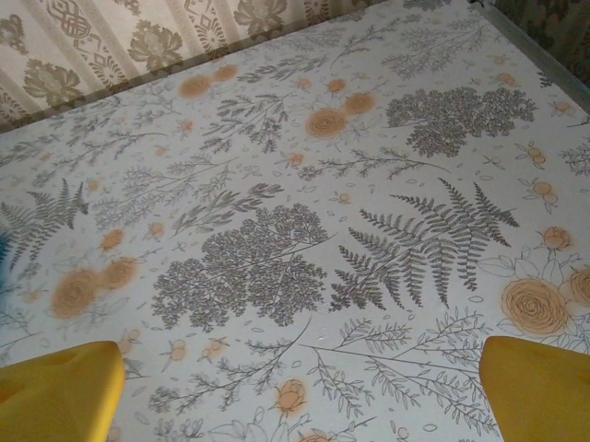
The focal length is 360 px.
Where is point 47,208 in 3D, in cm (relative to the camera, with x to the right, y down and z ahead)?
(-26.5, -1.3, 37.7)

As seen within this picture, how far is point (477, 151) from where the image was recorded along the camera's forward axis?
31.4 centimetres

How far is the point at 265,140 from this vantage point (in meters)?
0.367

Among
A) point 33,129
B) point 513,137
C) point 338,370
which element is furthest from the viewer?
point 33,129

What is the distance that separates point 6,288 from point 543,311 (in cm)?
44.7

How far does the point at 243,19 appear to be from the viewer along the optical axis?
453 millimetres

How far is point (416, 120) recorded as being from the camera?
34.4 centimetres

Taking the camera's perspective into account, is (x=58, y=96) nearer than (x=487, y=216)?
No

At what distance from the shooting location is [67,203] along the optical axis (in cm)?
37.5

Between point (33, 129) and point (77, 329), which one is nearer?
point (77, 329)

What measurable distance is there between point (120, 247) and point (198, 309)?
0.108 m

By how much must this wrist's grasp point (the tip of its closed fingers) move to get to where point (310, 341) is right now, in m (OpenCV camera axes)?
(0.008, 0.051, 0.165)

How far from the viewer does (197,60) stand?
479mm

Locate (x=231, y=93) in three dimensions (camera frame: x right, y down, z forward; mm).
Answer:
(-76, -147, 415)

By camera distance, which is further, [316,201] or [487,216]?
[316,201]

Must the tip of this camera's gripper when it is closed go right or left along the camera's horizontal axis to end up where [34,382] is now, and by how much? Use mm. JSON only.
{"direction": "left", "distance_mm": 53}

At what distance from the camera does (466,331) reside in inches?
9.53

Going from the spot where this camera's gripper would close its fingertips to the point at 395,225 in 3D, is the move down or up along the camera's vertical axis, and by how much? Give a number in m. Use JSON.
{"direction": "up", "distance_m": 0.032}

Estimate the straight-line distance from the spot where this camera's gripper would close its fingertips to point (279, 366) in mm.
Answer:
174

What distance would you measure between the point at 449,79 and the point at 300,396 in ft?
1.073

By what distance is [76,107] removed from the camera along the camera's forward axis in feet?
1.597

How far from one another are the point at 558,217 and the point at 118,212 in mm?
385

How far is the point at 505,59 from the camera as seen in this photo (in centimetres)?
36.3

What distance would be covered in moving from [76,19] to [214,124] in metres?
0.204

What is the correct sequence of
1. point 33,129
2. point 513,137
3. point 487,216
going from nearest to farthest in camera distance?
point 487,216 < point 513,137 < point 33,129

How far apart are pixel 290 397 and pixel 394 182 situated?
19.0 centimetres

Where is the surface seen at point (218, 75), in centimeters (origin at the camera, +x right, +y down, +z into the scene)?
(-9.6, -17.8, 43.8)
